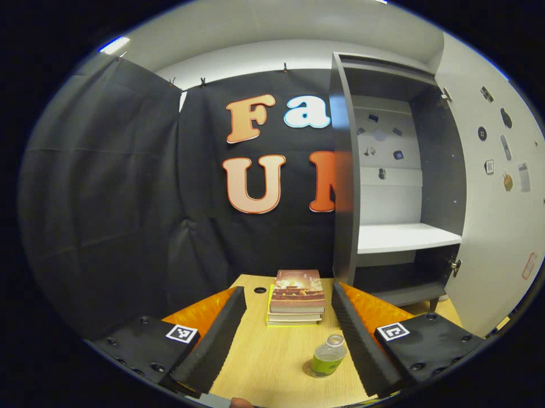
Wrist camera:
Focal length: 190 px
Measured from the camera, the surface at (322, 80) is 807 mm away.
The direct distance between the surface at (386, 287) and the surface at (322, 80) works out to 1210 mm.
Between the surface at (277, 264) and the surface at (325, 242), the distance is 292 mm.
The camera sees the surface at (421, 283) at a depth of 410 mm.
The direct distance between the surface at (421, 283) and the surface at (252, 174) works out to 933 mm.
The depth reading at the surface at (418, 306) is 414 mm.
